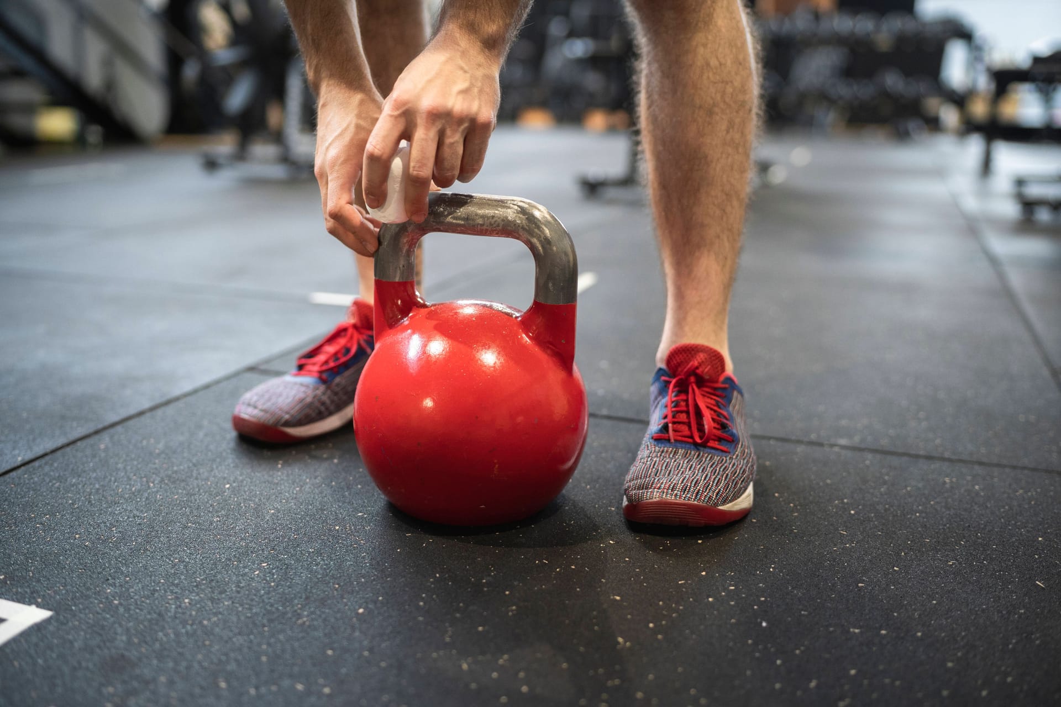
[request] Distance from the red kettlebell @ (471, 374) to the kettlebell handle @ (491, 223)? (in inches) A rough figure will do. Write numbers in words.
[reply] five inches
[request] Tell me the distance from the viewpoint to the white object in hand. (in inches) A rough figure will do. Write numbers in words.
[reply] thirty-seven inches
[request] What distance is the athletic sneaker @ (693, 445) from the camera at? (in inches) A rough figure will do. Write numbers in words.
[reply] forty-four inches
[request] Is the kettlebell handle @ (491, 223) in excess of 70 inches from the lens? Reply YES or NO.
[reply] NO
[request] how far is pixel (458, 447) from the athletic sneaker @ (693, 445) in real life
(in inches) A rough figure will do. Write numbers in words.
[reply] ten inches
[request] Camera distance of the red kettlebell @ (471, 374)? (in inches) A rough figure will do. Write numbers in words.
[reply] thirty-eight inches
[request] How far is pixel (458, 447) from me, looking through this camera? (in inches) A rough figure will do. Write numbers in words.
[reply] thirty-eight inches
